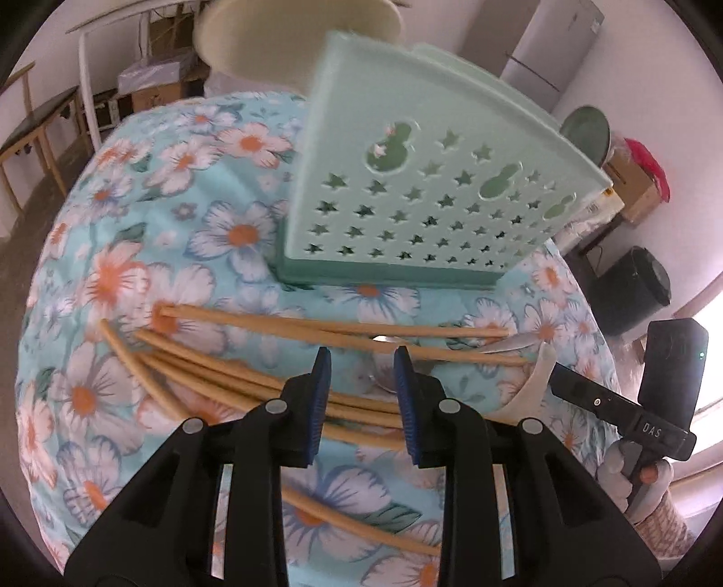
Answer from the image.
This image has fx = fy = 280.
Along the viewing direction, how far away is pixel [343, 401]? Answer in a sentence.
Measured from the camera, pixel [343, 401] is 13.0 cm away.

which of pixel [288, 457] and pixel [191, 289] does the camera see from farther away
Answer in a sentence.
Between pixel [288, 457] and pixel [191, 289], the object deeper in the scene is pixel [191, 289].

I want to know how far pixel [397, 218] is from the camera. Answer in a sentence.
Pixel [397, 218] appears at a camera distance of 13.3 cm.

